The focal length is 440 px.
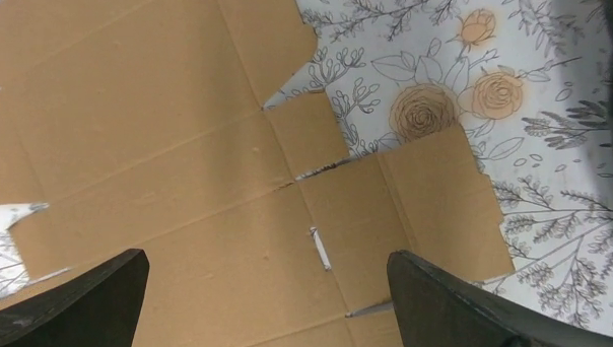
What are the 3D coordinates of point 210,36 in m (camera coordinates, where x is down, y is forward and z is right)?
(-0.086, 0.276, -0.061)

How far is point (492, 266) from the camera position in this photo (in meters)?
0.27

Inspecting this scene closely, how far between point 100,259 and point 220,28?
17.8 cm

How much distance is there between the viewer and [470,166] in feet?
0.87

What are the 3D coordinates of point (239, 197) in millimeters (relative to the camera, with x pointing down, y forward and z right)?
(16, 282, -44)

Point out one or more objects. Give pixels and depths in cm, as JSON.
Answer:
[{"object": "cardboard", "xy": [168, 157], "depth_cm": 28.5}]

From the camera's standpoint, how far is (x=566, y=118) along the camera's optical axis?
0.26 metres

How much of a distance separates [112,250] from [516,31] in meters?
0.29

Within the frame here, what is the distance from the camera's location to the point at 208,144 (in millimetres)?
282

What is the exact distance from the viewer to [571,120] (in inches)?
10.10

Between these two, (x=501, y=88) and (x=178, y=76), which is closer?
(x=501, y=88)

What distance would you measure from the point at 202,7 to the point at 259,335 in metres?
0.21

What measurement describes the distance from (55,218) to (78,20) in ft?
0.45

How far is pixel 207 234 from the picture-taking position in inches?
11.28

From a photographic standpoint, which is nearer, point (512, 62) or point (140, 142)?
point (512, 62)

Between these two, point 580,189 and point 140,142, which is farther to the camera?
point 140,142

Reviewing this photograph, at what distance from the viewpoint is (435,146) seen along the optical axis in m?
0.27

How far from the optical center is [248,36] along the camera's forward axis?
0.896ft
